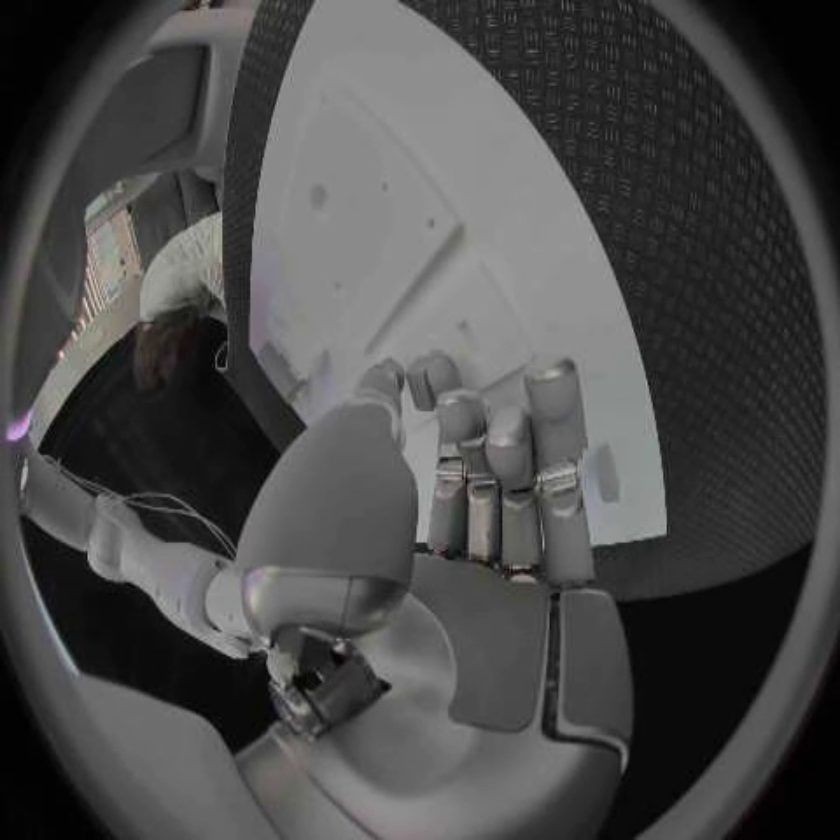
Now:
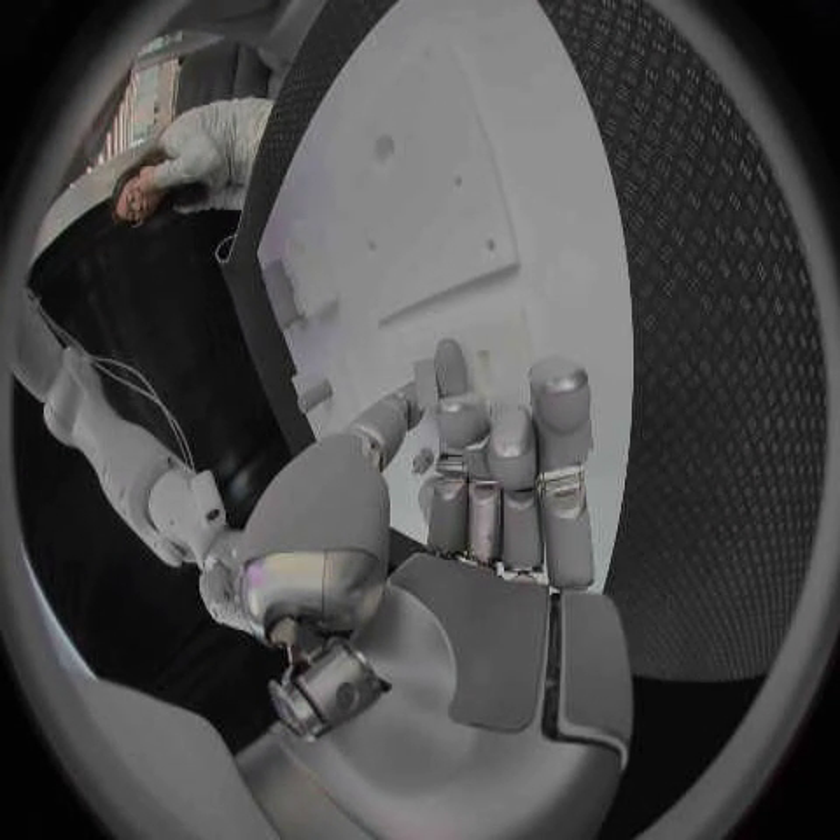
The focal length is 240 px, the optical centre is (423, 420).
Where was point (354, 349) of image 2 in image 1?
[354, 387]
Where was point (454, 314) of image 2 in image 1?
[425, 305]
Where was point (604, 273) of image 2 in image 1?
[540, 185]
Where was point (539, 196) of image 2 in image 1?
[457, 156]
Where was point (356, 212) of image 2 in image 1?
[316, 264]
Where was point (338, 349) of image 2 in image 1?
[341, 394]
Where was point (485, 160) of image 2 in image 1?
[400, 154]
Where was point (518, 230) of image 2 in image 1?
[451, 196]
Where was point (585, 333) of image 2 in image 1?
[546, 251]
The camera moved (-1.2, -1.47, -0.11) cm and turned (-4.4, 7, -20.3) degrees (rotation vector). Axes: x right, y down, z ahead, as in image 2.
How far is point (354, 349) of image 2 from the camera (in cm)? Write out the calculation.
In image 1: (354, 387)
Lens distortion: too large to triangulate
Depth by eye ~ 20.8 cm
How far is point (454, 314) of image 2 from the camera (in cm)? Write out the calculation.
In image 1: (425, 305)
Lens distortion: too large to triangulate
Depth by eye ~ 13.7 cm
